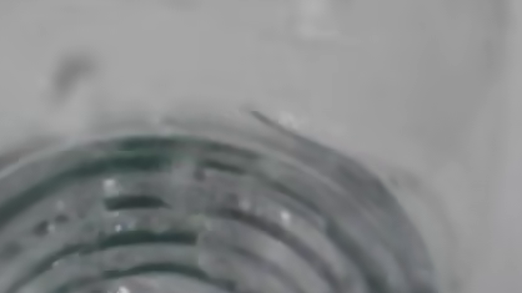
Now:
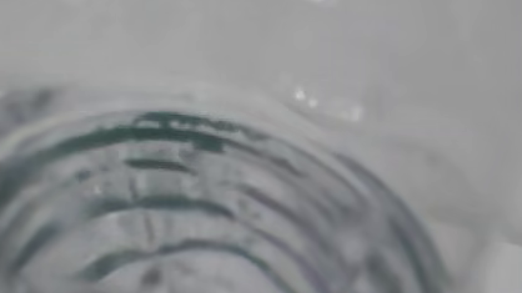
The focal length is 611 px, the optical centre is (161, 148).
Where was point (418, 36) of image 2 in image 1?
out of view
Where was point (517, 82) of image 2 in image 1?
out of view
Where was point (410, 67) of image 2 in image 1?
out of view
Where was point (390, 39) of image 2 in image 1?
out of view
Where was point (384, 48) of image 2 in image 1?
out of view
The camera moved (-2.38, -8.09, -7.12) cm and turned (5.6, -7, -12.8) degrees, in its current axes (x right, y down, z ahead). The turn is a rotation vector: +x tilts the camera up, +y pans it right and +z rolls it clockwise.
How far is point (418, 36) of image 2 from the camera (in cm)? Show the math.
Match in image 1: out of view, so can't triangulate
Depth ≈ 38.2 cm
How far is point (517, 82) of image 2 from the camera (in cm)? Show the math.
Match in image 1: out of view, so can't triangulate
Depth ≈ 37.8 cm
